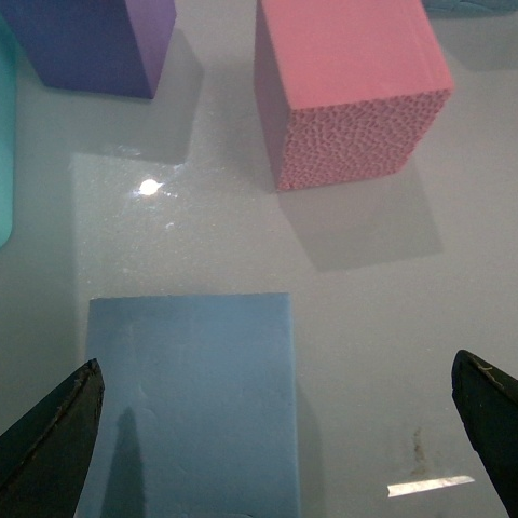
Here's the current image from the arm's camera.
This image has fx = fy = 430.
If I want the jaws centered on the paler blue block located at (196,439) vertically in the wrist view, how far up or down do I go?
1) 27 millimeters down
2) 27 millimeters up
1

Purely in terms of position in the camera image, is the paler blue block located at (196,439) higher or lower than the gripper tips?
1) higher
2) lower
2

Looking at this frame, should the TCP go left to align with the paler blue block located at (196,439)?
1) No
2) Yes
2

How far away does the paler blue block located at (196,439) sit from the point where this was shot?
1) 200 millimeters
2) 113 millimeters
2

